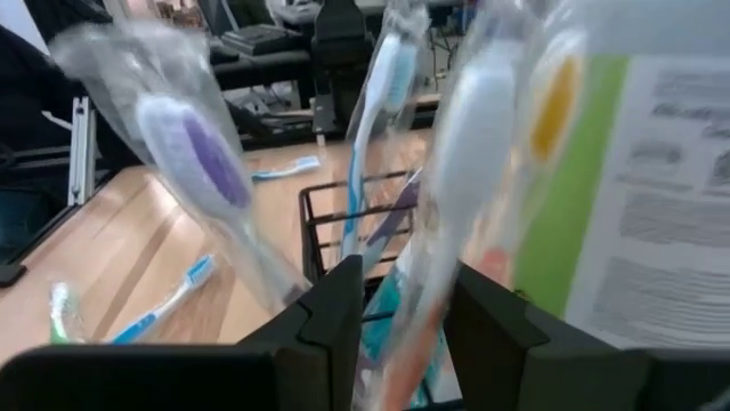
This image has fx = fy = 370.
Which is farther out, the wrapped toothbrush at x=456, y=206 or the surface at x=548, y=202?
the surface at x=548, y=202
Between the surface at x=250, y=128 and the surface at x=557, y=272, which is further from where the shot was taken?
the surface at x=250, y=128
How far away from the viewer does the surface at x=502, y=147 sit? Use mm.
about 67 mm
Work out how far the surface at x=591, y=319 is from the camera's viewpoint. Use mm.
about 151 mm
